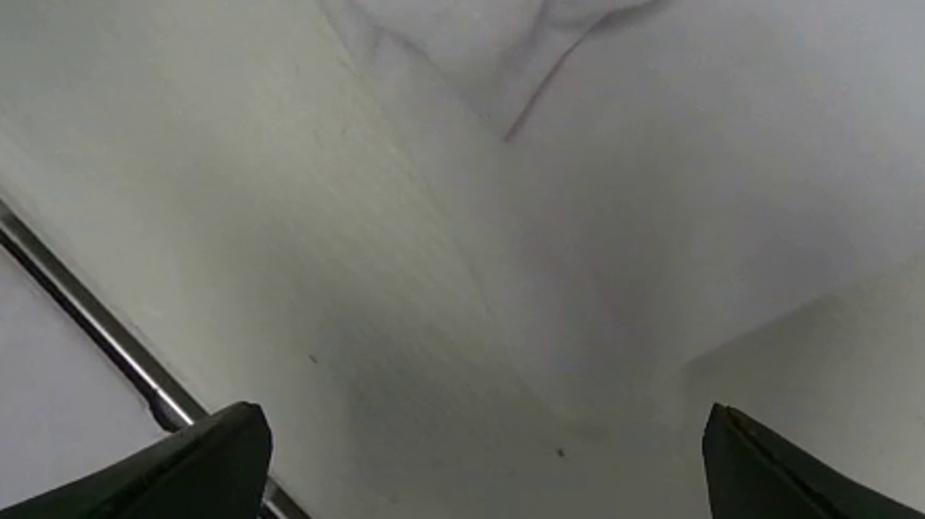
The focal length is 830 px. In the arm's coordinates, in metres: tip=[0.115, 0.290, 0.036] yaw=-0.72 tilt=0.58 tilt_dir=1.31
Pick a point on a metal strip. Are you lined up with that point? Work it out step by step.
Metal strip: pixel (175, 410)
Where the gripper would land: (525, 368)
Offset right in the image ≈ -0.089 m
Offset up in the image ≈ -0.022 m
Image right, in the arm's axes = (cos(yaw), sin(yaw)) = (cos(-0.72), sin(-0.72)) = (0.752, -0.659)
Image up, in the arm's axes = (-sin(yaw), cos(yaw)) = (0.659, 0.752)
Move = offset right * image right + offset up * image up = -0.089 * (0.752, -0.659) + (-0.022) * (0.659, 0.752) = (-0.081, 0.042) m
New position = tip + move = (0.115, 0.290) + (-0.081, 0.042) = (0.034, 0.332) m
Distance to move = sqrt((-0.081)^2 + 0.042^2) = 0.091 m
Lined up (within 0.02 m)? 0.091 >= 0.02, so no
